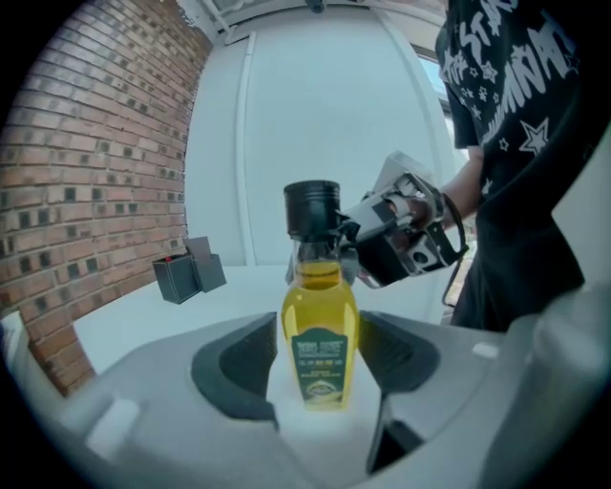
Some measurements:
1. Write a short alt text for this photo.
Gripper view of a bottle on a white table
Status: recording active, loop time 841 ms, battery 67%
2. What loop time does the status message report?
The reported loop time is 841 ms.
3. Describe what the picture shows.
A fisheye view past dark gripper jaws shows a black-capped bottle of yellow liquid at a white table, with a person in a black star-print shirt holding another device beside it and a brick wall on the left.
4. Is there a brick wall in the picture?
Yes, on the left.
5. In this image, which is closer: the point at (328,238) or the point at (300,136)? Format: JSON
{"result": "point at (328,238)"}
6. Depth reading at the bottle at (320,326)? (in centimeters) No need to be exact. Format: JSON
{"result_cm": 7}
